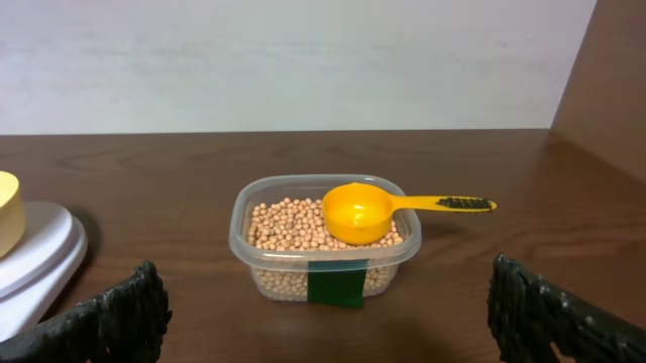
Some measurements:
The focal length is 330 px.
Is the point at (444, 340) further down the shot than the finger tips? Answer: yes
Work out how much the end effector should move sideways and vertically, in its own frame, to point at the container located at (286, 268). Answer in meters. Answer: left: 0.025, down: 0.088
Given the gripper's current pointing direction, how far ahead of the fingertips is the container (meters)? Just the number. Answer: 0.119
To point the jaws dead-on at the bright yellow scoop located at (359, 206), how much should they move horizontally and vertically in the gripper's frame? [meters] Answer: right: 0.037, down: 0.082
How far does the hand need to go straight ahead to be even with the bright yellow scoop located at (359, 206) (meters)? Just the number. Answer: 0.203
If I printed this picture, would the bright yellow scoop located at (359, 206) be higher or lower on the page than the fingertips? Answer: higher
